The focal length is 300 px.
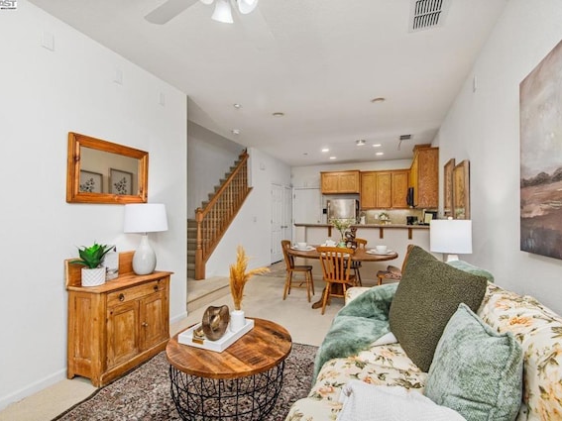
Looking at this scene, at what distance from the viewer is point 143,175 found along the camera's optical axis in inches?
115

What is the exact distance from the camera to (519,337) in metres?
1.00

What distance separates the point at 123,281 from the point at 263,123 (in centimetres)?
315

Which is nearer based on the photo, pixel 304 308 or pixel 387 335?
pixel 387 335

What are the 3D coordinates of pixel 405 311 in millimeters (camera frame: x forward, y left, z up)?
(1638, -676, -549)

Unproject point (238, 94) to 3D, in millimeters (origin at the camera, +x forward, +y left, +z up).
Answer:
(3542, 511, 1380)

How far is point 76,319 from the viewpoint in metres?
2.19

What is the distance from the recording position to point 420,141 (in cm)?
574

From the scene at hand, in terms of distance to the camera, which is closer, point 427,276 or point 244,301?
point 427,276

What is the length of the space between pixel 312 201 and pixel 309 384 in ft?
21.6

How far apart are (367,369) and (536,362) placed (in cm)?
76

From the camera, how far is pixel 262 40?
1.84 m

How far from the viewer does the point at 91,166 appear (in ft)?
7.93

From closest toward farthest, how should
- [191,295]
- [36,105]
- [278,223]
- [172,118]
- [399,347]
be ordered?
[399,347], [36,105], [172,118], [191,295], [278,223]

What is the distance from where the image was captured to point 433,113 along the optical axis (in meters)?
4.15

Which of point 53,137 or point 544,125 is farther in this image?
point 53,137

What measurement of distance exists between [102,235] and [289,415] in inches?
85.2

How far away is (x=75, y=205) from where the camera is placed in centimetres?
230

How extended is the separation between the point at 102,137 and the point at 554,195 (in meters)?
3.03

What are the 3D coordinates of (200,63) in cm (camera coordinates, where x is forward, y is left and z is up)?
(282, 77, 139)

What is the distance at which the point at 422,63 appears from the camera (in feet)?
9.28

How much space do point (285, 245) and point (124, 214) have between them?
239 centimetres

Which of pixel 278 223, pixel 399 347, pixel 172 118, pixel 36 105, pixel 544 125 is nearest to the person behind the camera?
pixel 544 125
